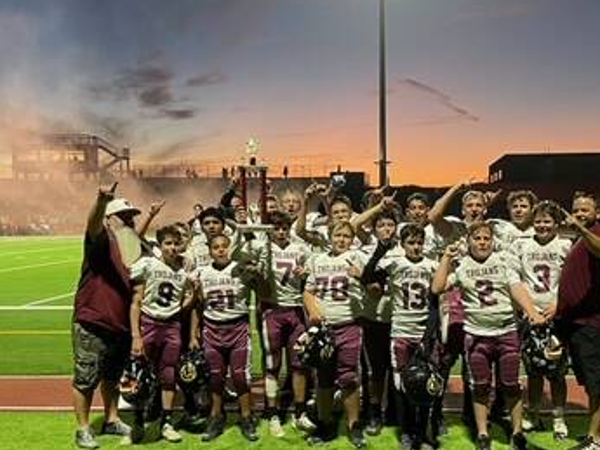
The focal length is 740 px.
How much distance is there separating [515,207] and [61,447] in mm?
4613

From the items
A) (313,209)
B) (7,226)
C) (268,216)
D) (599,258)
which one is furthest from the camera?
(7,226)

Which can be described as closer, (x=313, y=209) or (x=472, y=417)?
(x=472, y=417)

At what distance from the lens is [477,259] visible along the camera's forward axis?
606 cm

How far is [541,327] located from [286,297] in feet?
7.60

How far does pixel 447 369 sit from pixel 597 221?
5.98 feet

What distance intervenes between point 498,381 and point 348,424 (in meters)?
1.35

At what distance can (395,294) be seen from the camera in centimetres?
625

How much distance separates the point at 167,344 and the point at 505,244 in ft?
10.7

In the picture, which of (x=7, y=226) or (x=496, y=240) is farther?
(x=7, y=226)

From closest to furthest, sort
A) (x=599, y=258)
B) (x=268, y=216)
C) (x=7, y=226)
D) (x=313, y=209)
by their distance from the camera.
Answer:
1. (x=599, y=258)
2. (x=268, y=216)
3. (x=313, y=209)
4. (x=7, y=226)

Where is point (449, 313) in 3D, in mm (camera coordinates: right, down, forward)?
(1414, 840, 6878)

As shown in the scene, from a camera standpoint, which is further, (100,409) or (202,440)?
(100,409)

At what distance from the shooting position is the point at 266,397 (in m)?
7.04

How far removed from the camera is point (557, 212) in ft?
21.8

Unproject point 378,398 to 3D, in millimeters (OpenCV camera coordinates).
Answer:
(728, 1617, 6767)

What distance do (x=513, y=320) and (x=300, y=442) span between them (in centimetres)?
211

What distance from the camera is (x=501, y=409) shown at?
23.1 ft

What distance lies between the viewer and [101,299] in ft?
21.0

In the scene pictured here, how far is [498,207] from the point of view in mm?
53715

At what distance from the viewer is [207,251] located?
7.09 meters

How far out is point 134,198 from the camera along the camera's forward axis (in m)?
76.3

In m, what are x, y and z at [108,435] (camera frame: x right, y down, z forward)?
(-1.71, 1.89, 6.70)
